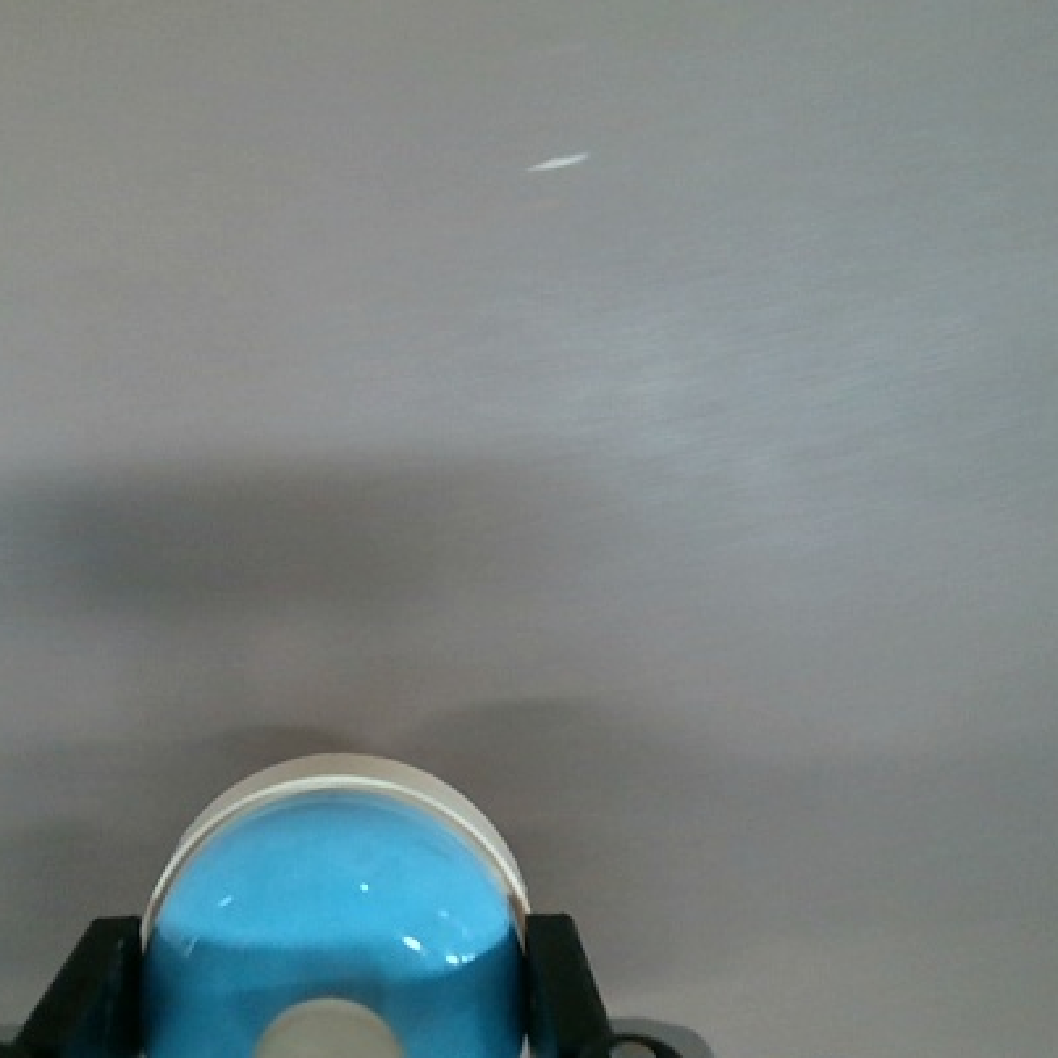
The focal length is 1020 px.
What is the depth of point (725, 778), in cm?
20.0
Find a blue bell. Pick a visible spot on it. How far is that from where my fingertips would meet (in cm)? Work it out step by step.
Where the fingertips would meet: at (330, 959), depth: about 16.4 cm
Blue bell: at (334, 1017), depth: about 12.9 cm
Ahead = object depth - fingertip depth = 12.9 - 16.4 = -3.5 cm
Right of the fingertips: about 0.3 cm
Down from the fingertips: about -0.5 cm
Distance = sqrt(ahead^2 + right^2 + down^2) = sqrt((-3.5)^2 + 0.3^2 + (-0.5)^2) = 3.5 cm
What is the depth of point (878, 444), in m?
0.191
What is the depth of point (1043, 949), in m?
0.200
